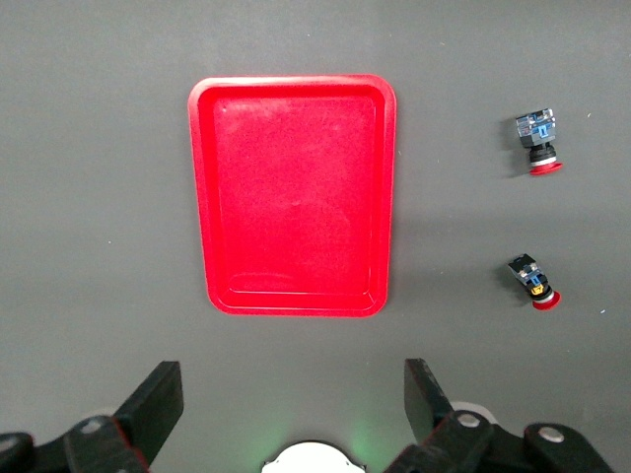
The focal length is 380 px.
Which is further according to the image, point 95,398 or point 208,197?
point 95,398

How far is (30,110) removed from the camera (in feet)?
1.722

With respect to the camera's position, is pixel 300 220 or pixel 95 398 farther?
pixel 95 398

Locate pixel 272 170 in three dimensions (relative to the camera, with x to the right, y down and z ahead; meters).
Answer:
(-0.064, -0.097, 0.530)

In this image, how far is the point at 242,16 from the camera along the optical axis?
0.474 meters

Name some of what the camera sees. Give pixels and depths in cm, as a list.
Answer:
- red tray (292, 197): 53.9 cm

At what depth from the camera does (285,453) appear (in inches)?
26.38

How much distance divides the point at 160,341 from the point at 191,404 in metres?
0.132

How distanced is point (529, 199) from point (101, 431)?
55.6cm

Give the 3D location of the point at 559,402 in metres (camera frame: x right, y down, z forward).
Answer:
(0.392, 0.263, 0.615)

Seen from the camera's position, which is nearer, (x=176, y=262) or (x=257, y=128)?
(x=257, y=128)

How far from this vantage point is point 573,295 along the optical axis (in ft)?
1.834

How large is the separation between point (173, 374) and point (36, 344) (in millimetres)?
669

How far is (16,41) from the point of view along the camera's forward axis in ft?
1.637

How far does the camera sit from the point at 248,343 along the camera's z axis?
2.029 feet

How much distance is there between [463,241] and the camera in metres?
0.546

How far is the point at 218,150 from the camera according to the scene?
0.525m

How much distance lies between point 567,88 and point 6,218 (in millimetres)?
810
